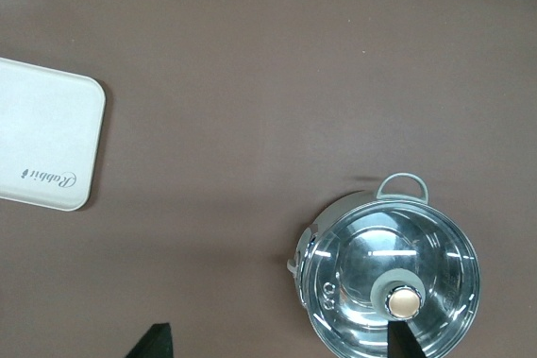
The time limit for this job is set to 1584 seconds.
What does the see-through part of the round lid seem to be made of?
Clear glass or plastic
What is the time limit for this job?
The time limit is 1584 seconds.
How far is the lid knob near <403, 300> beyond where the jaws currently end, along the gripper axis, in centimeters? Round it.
approx. 26 centimeters
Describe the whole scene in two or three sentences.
A plain brown surface is seen from above, with a pot under a shiny transparent lid at the lower right. A white, flat-looking object with rounded corners and dark lettering is partly in view at the left. Two dark gripper tips poke in from the bottom edge, and the space between the objects is mostly empty.
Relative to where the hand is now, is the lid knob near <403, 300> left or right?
right
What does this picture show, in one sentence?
It shows a lidded pot and a white board-like object with rounded corners on a plain brown surface, with dark gripper tips at the bottom edge.
